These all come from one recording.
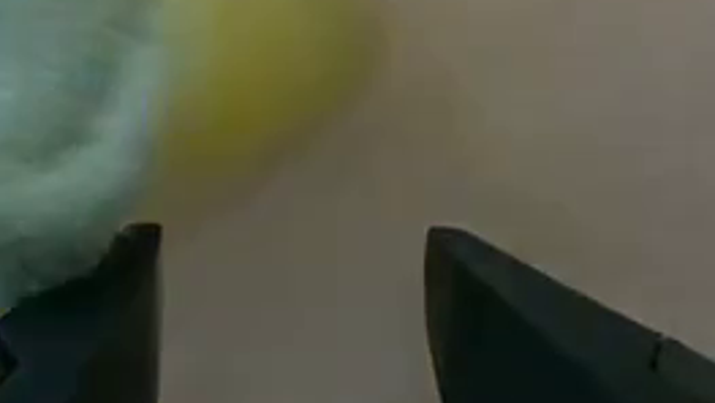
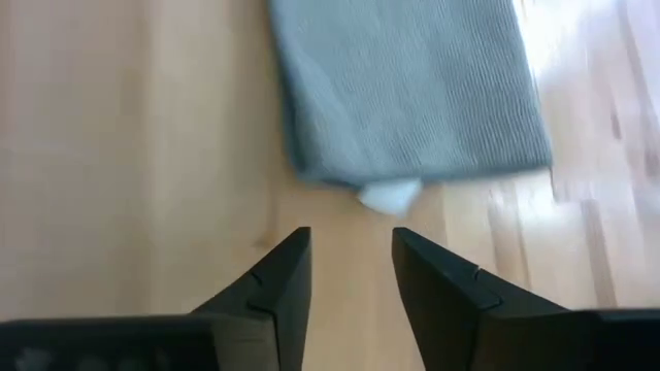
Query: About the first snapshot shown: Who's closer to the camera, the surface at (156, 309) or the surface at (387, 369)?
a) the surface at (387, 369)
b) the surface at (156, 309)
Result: b
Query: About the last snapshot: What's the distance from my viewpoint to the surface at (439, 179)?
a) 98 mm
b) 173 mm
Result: b
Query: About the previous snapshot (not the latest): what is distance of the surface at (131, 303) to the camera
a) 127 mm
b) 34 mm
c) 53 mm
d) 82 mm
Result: d
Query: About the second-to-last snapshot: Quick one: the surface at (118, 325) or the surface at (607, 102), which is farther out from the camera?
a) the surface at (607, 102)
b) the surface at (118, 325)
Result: a
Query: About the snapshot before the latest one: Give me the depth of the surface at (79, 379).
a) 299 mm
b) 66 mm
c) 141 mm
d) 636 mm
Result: b
